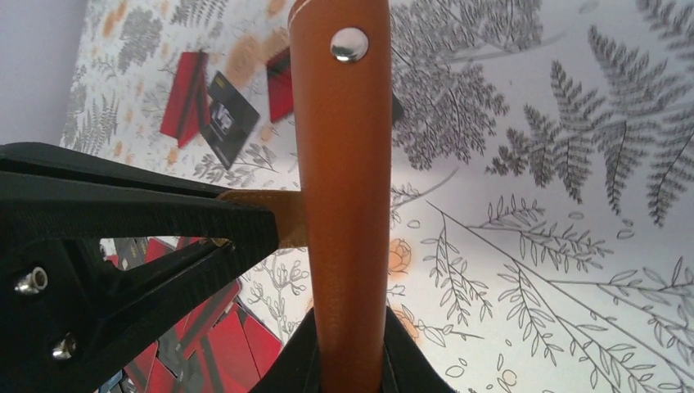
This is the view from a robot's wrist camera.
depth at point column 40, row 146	0.110 m
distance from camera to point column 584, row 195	0.139 m
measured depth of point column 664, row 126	0.127 m
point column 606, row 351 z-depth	0.128 m
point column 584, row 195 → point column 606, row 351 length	0.059 m
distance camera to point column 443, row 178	0.175 m
